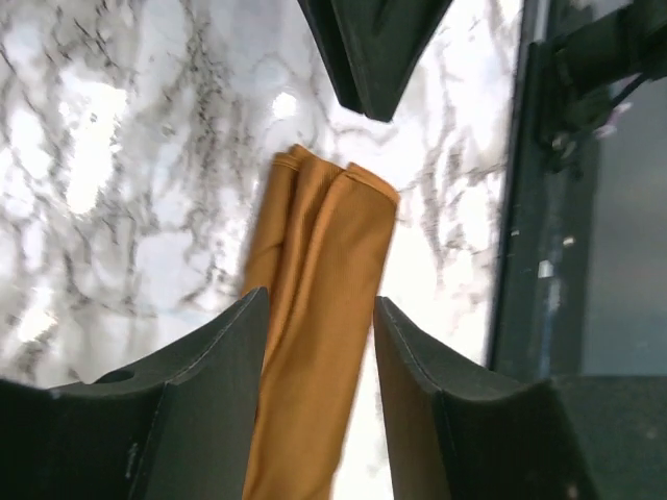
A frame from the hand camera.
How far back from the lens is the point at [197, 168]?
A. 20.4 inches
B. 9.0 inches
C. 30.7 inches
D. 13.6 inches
B
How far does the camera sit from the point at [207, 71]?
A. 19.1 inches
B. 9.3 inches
B
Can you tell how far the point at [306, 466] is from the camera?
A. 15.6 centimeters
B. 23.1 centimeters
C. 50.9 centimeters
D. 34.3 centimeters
B
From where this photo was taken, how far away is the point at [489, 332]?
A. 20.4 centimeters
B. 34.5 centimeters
B
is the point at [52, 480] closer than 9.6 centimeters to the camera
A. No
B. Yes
B
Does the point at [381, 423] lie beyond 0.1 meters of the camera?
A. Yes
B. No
A
